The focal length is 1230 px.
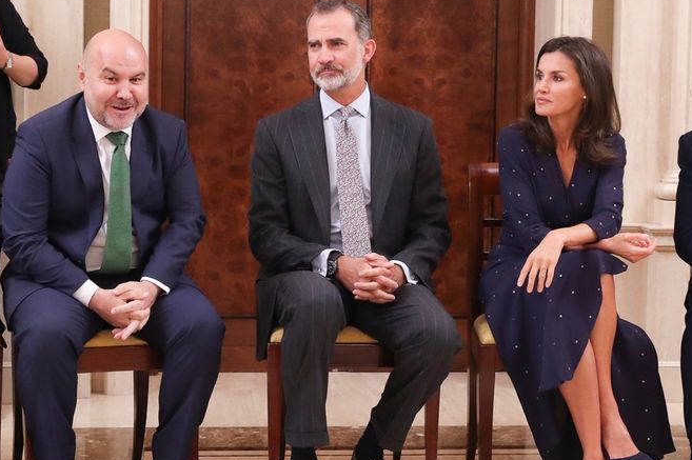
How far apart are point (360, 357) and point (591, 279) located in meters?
0.68

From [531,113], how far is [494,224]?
1.63 ft

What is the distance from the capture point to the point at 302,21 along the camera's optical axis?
507 cm

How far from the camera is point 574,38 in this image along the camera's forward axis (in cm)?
363

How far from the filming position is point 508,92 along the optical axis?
5.21 m

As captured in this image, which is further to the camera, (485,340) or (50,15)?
(50,15)

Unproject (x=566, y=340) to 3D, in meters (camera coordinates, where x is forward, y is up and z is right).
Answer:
(3.39, -0.30, 0.60)

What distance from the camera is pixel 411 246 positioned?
3.68 metres

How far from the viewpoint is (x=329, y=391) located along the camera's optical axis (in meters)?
5.02

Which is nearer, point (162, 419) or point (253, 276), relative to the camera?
point (162, 419)

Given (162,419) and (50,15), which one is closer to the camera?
(162,419)

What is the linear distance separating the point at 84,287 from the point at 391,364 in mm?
881

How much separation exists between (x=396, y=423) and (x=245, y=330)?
1825 millimetres

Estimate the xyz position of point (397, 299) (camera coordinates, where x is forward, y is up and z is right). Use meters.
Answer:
(3.56, -0.20, 0.15)

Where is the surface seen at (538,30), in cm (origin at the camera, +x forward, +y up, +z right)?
(509, 83, 80)

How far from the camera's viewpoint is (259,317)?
11.9 ft

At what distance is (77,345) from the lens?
10.8 ft

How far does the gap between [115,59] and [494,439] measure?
1869 millimetres

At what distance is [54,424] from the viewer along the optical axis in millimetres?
3244

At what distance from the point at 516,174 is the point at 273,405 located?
3.22 ft

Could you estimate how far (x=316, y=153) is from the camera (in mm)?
3706
